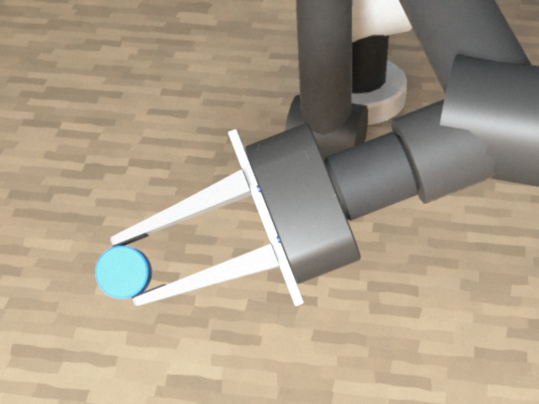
the camera and pixel column 174, row 276 more than 600 millimetres apart? True or false?
True
Which is nearer in depth, the cylinder @ column 123, row 272 or pixel column 532, row 220?
The cylinder @ column 123, row 272
Estimate how far from the lens pixel column 364, row 103 is.
1417 millimetres
From where the camera stands, is pixel column 303, row 376 or pixel column 179, row 281 closer?
Pixel column 179, row 281
